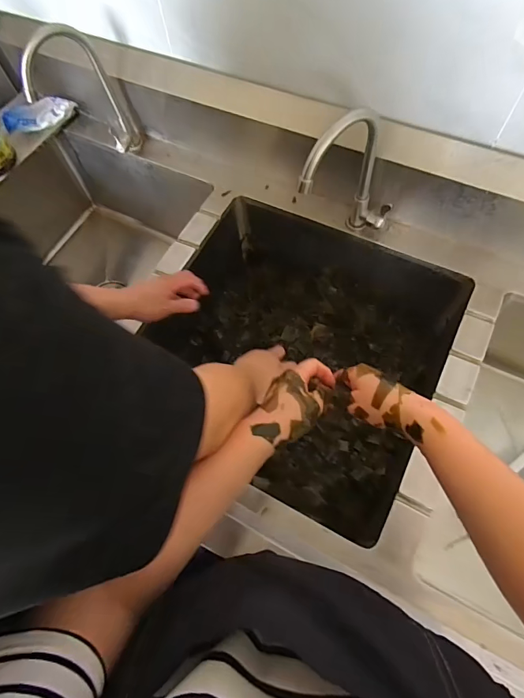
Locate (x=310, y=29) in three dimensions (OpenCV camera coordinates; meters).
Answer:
(0.072, -0.473, 0.575)

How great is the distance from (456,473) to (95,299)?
0.473 metres

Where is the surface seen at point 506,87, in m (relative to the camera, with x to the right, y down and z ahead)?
(0.331, -0.355, 0.527)

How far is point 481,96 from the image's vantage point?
551mm

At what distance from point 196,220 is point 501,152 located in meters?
0.533

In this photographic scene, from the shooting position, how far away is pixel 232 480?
0.359 m

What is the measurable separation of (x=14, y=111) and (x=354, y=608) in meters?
1.107

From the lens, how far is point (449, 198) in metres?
0.637

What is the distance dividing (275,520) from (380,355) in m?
0.456

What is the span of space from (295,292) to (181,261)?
28.5cm

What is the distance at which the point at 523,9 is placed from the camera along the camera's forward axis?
467mm

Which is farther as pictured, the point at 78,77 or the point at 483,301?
the point at 78,77

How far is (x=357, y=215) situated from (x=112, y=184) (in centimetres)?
69.6

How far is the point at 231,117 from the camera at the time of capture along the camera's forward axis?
30.52 inches

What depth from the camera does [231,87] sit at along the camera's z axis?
0.742 m

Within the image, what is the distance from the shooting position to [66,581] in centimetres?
20.0

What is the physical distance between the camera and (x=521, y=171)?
58.3cm

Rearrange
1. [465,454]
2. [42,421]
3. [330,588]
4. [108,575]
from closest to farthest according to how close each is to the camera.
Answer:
1. [42,421]
2. [108,575]
3. [330,588]
4. [465,454]

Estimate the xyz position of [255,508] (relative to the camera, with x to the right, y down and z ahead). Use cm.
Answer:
(-0.9, 23.3, 56.7)

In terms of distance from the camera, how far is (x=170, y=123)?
83.7cm

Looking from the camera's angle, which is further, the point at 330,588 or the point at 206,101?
the point at 206,101

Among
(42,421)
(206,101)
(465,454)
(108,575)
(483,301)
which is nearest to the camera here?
(42,421)

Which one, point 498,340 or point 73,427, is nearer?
point 73,427
